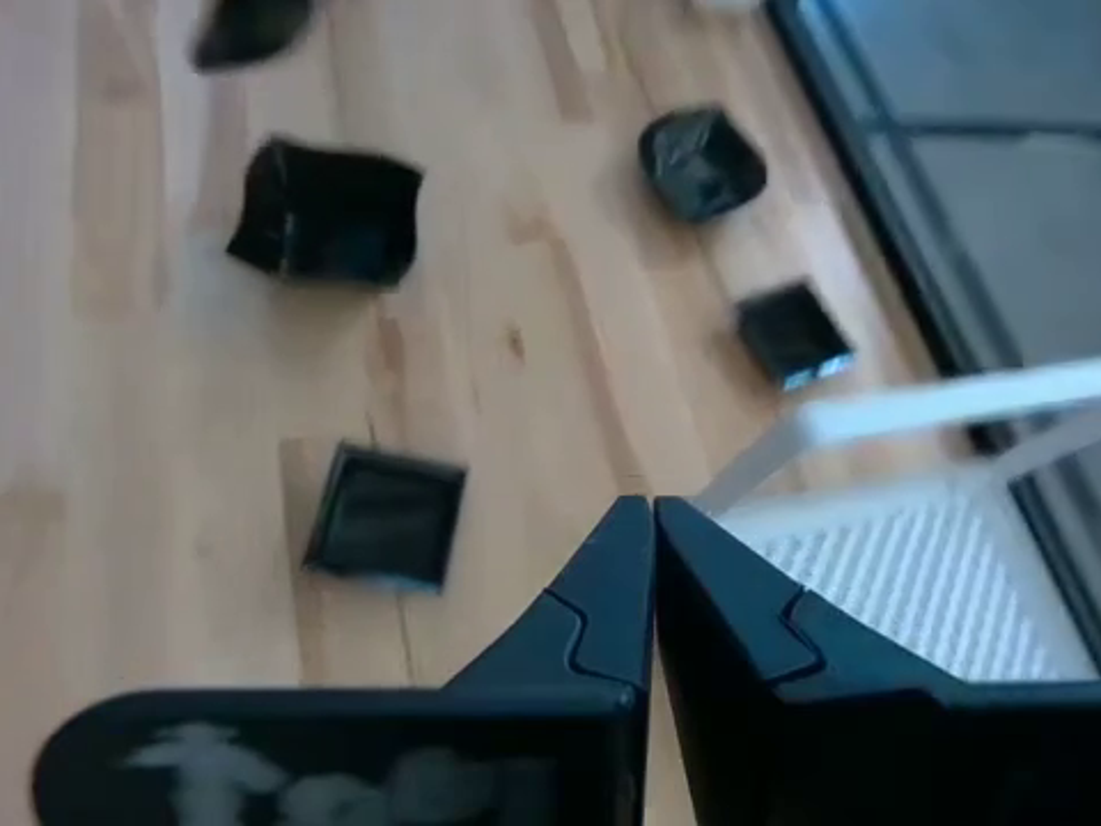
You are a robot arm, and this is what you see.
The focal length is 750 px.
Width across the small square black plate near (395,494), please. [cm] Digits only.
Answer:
6.0
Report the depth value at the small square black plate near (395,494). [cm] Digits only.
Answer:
35.3
